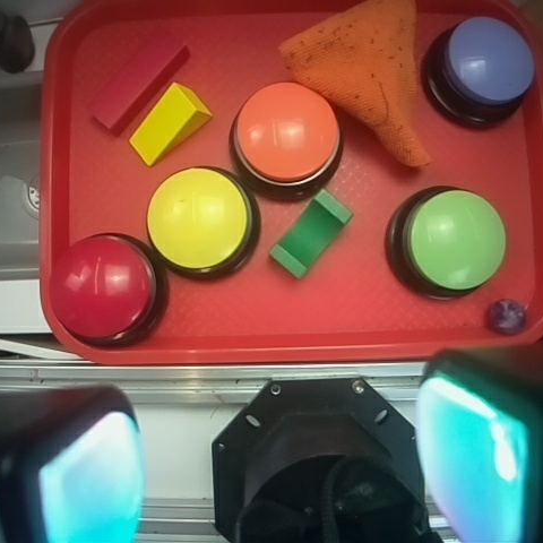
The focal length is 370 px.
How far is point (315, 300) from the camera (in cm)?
29.3
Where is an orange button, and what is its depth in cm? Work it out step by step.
Position in the image: (285, 132)
Endpoints: (247, 160), (326, 101)
Span in pixels = √((326 - 247)² + (160 - 101)²) = 99 px
Real span ≈ 7.0 cm
Depth = focal length × real span / span in pixels = 370 × 7.0 / 99 = 26.2 cm
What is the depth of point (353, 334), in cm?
29.2
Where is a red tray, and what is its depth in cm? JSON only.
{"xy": [74, 147], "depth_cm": 29.4}
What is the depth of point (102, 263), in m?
0.261
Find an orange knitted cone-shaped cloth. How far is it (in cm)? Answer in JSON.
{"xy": [375, 69], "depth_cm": 24.4}
